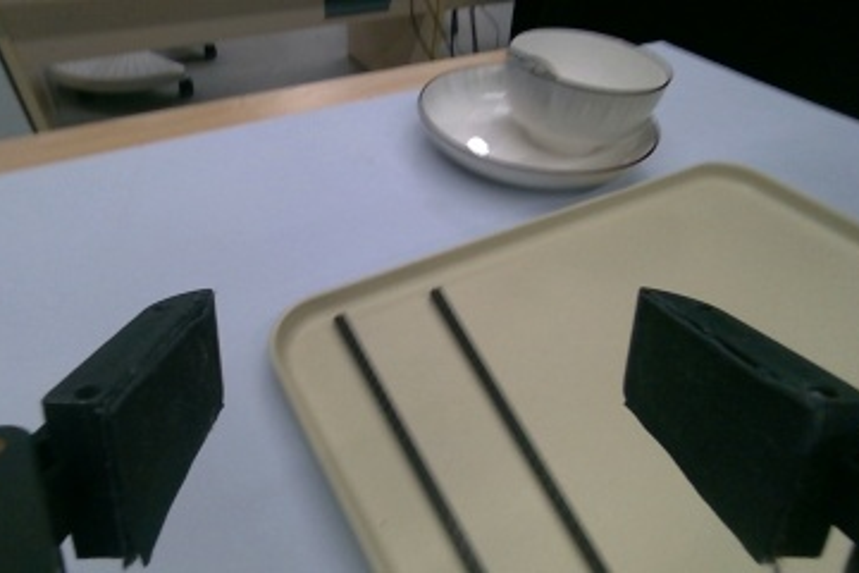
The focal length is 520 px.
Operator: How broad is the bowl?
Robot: approx. 10.1 cm
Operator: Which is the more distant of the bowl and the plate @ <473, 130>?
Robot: the plate
